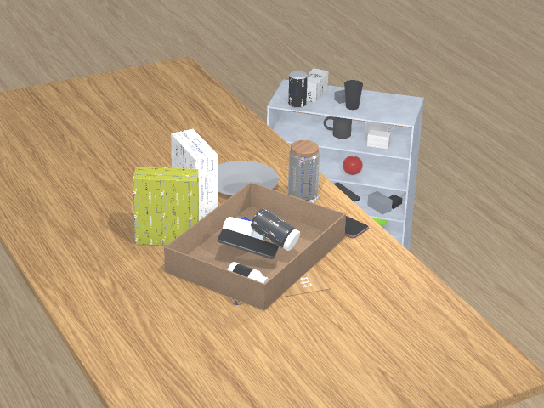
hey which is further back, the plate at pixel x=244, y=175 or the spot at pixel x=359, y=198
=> The spot at pixel x=359, y=198.
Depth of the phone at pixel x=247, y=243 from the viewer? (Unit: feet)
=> 10.6ft.
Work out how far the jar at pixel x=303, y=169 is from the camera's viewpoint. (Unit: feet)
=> 11.4ft.
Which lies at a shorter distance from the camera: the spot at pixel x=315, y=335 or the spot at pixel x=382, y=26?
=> The spot at pixel x=315, y=335.
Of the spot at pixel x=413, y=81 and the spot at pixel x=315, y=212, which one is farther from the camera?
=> The spot at pixel x=413, y=81.
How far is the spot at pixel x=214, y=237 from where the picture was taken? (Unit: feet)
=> 11.0ft.
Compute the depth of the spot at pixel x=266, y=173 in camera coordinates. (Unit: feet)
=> 11.9ft.
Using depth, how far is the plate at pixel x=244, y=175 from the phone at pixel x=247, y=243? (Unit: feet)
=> 1.5ft.
